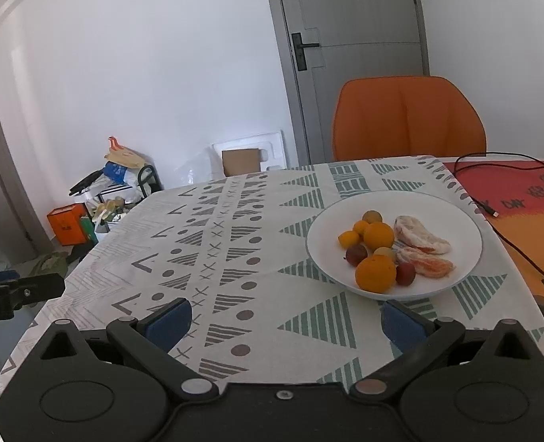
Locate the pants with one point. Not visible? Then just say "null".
null
Point to a white plate. Not visible? Then just say "null".
(x=471, y=242)
Which is nearer to the camera, would you say: pixel (x=359, y=395) or pixel (x=168, y=133)?
pixel (x=359, y=395)
